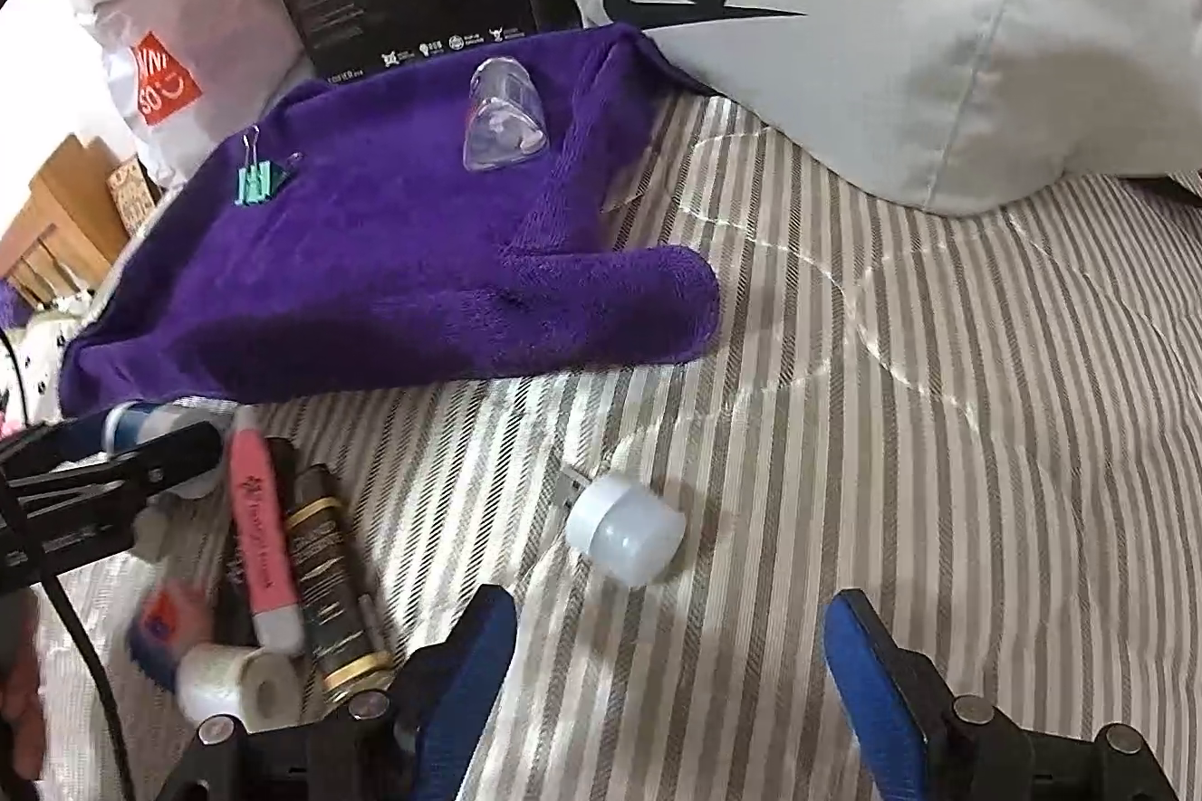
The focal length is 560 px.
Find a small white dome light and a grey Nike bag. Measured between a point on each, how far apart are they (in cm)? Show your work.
Small white dome light: at (627, 530), depth ≈ 12.7 cm
Grey Nike bag: at (976, 19), depth ≈ 10.8 cm
Difference in the image plane ≈ 17.8 cm
Depth difference = 12.7 − 10.8 = 1.9 cm
Distance = √(difference in the image plane² + depth difference²) = √(17.8² + 1.9²) = 17.9 cm
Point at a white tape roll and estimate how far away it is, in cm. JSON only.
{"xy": [237, 684], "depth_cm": 10.5}
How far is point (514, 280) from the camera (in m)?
0.137
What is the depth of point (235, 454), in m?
0.146
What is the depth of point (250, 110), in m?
0.301
